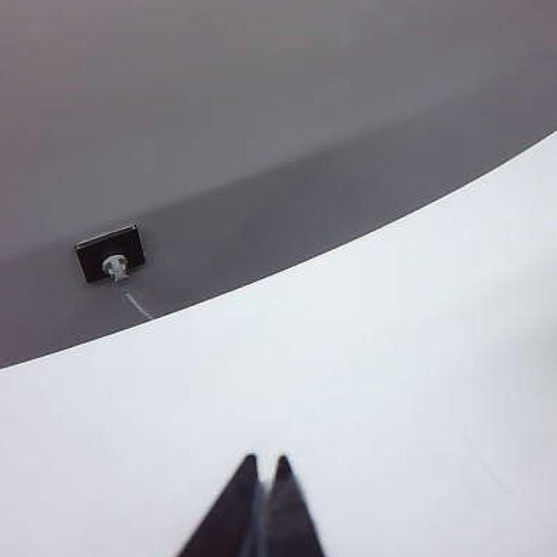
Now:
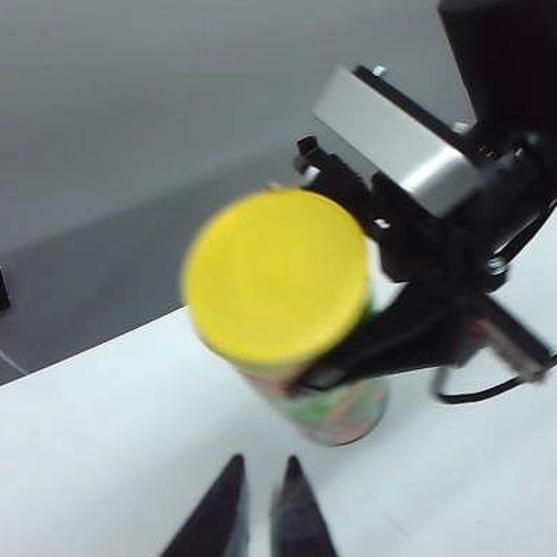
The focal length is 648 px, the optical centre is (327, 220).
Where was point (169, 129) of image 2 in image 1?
[289, 98]
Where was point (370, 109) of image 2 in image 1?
moved
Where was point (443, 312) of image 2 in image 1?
moved
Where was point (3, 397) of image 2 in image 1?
[140, 334]
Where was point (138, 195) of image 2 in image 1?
[259, 162]
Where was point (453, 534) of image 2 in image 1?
[556, 497]
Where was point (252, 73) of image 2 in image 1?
[370, 43]
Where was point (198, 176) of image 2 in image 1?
[315, 145]
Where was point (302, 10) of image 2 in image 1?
out of view
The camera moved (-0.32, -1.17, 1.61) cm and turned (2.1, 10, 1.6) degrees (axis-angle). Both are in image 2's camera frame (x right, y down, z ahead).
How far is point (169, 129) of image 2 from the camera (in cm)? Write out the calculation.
In image 1: (289, 98)
Lens distortion: small
Corrected for the turn = (289, 98) rotated by (-2.1, -10, -1.6) degrees = (171, 122)
Disparity in y = 122 − 129 = -7 px, too small to triangulate
Depth by eye ≈ 87.6 cm
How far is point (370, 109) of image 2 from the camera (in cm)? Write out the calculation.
In image 1: it moved, so can't triangulate
Depth by eye ≈ 25.4 cm
